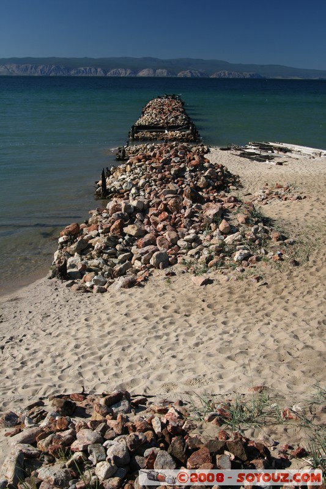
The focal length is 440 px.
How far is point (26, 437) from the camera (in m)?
3.67
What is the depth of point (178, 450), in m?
3.31
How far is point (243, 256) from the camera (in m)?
7.82
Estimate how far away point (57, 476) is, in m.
3.20
